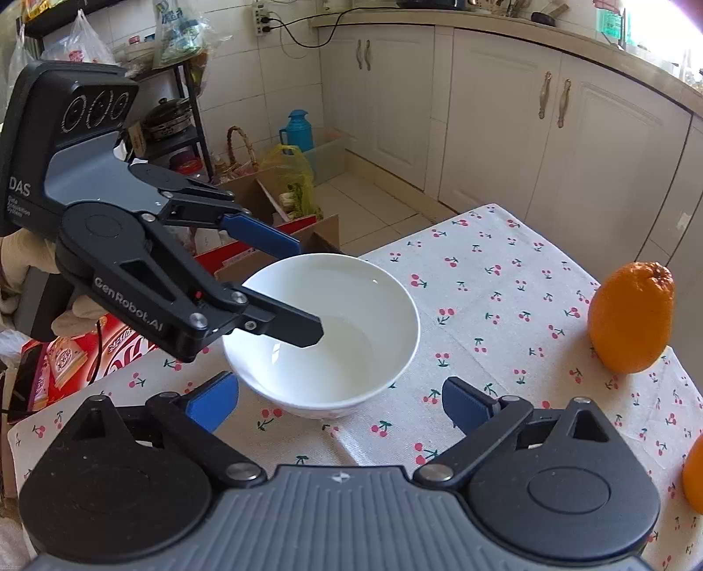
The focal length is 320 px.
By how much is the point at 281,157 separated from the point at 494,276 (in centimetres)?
102.1

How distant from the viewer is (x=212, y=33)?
712mm

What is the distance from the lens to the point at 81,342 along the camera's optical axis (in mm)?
418

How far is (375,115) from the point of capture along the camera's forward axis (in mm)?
1270

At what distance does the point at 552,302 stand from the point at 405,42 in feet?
3.72

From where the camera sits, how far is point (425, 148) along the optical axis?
1123mm

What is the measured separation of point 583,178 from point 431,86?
1.986 feet

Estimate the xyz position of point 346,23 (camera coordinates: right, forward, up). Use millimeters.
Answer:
(29, 1017, 1179)

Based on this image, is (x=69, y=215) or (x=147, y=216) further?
(x=147, y=216)

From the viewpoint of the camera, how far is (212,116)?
1.29 metres

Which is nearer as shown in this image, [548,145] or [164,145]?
[548,145]

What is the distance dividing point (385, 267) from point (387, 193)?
4.188 feet

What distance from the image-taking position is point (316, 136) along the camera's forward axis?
4.997 ft

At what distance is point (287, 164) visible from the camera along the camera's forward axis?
1.11m

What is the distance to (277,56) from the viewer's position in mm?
1233

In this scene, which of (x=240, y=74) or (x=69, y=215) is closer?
(x=69, y=215)

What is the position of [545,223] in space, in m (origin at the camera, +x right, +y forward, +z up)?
(0.618, 0.829, 0.236)

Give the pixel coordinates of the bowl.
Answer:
[325,338]
